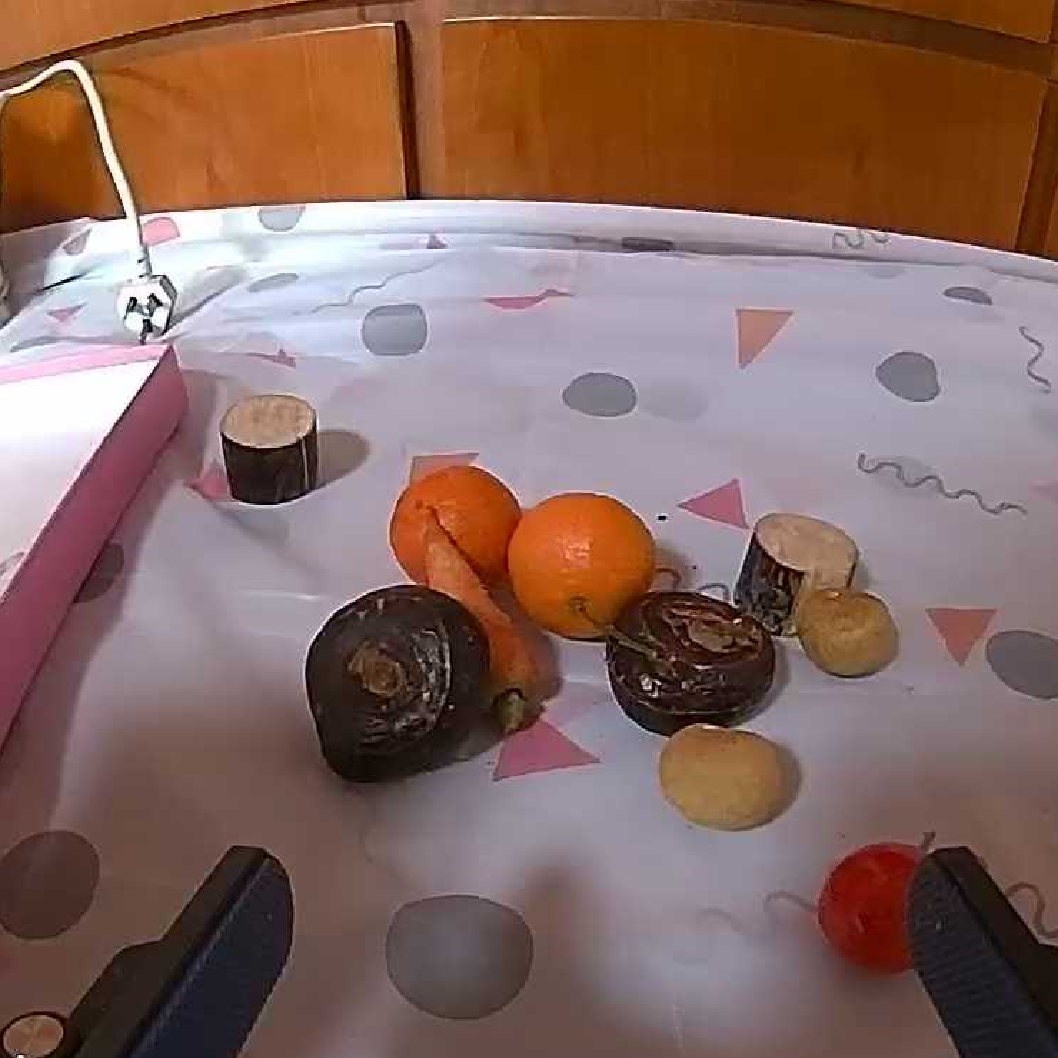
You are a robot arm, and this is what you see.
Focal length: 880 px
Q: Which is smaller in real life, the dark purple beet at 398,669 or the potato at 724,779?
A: The potato.
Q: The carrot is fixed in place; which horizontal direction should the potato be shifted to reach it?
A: Left.
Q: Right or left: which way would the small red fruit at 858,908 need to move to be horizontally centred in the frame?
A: Left.
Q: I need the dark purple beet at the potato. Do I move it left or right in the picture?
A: Right.
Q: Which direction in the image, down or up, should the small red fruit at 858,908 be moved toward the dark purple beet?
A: Up.
